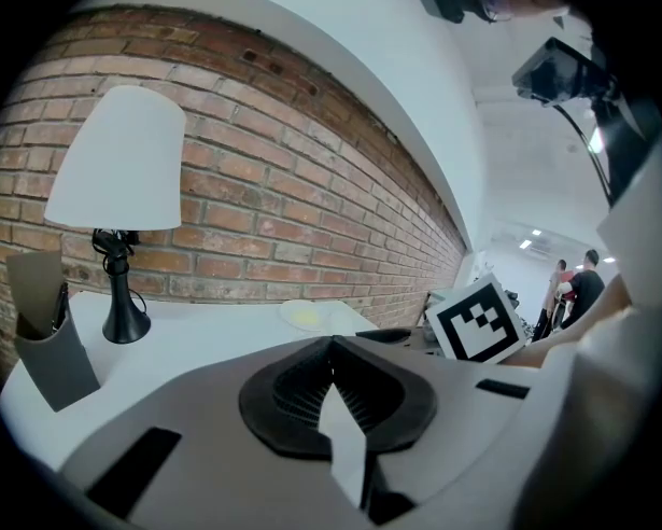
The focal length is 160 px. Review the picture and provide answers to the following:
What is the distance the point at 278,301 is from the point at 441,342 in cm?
43.8

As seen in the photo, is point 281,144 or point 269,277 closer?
point 281,144

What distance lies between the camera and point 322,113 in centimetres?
35.1

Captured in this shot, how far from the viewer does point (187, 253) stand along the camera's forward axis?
28.6 centimetres

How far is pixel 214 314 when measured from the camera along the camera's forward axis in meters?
0.320

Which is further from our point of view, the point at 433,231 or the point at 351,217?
the point at 433,231

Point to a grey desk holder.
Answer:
(54, 356)

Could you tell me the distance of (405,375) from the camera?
0.061 m

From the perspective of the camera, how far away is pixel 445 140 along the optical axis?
547mm

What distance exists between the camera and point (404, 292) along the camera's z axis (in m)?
1.014

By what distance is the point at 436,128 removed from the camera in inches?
18.85

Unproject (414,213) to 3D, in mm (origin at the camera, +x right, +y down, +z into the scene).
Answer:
(452, -276, 796)

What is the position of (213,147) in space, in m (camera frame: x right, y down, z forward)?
(-0.245, -0.244, 0.249)

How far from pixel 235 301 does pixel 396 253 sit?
2.383 feet

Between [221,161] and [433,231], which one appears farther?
[433,231]

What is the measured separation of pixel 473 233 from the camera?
1588 mm

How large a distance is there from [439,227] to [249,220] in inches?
51.11

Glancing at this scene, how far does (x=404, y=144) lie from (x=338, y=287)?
2.035 feet
